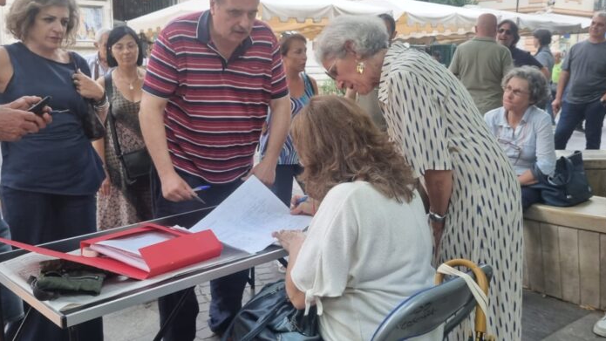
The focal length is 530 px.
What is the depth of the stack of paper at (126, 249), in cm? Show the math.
Opposite edges: (89, 245), (151, 269)
Physical span: about 19.4 cm
Span in the image = sqrt((151 - 89)^2 + (269 - 245)^2) = 66 px
Depth = focal length * physical span / span in the image = 530 * 19.4 / 66 = 155.8 cm
